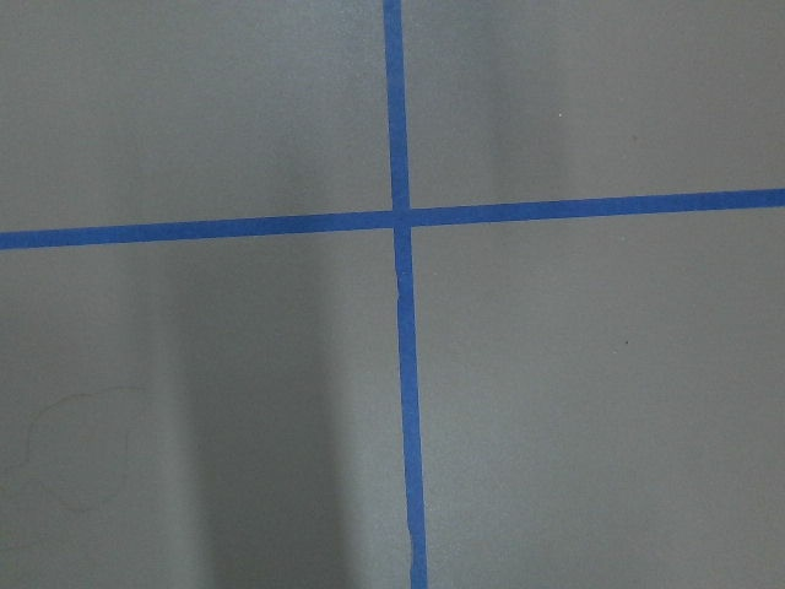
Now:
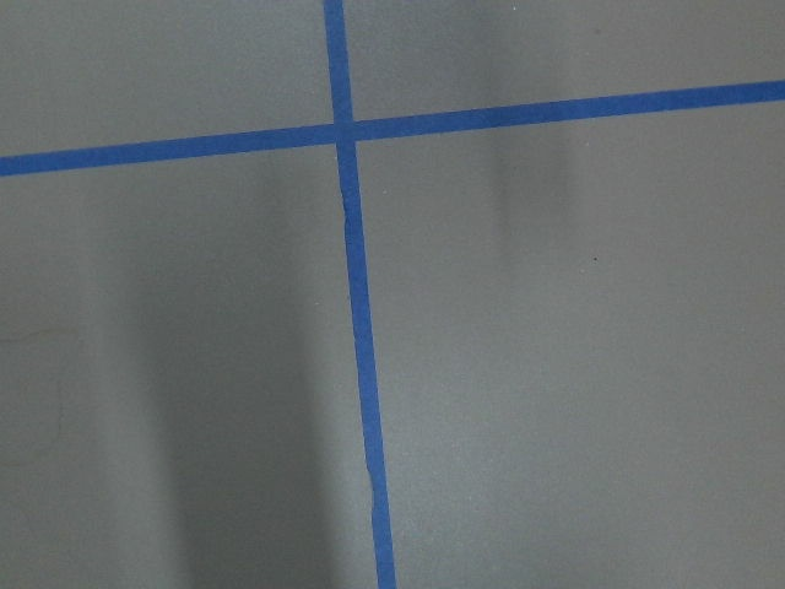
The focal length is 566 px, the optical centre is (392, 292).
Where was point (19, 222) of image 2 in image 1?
[100, 287]
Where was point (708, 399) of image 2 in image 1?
[728, 476]
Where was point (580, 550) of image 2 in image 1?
out of view
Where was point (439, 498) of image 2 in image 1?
[474, 559]
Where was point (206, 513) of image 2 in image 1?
[255, 563]
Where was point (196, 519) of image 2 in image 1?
[246, 569]
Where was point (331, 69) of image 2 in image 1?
[392, 162]
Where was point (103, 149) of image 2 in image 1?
[182, 224]
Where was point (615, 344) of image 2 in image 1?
[643, 421]
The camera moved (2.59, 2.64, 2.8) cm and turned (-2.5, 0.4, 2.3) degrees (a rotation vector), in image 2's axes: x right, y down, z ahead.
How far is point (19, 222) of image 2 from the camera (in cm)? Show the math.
In image 1: (100, 287)
Lens distortion: small
Corrected for the turn = (100, 287) rotated by (2.5, -0.4, -2.3) degrees = (94, 274)
Shift in x = 94 - 19 = 75 px
Pixels from centre = 94 - 392 = -298 px
Depth = (focal length · move right - pixels from centre · move ahead) / shift = (566 · 2.59 - (-298) · 2.8) / 75 = (1465.94 - (-834.4)) / 75 = 2300.34 / 75 = 30.7 cm
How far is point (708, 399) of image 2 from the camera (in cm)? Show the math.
In image 1: (728, 476)
Lens distortion: small
Corrected for the turn = (728, 476) rotated by (2.5, -0.4, -2.3) degrees = (725, 435)
Shift in y = 435 - 399 = 36 px
Pixels from centre = 435 - 292 = 143 px
Depth = (focal length · move down - pixels from centre · move ahead) / shift = (566 · 2.64 - 143 · 2.8) / 36 = (1494.24 - 400.4) / 36 = 1093.84 / 36 = 30.4 cm
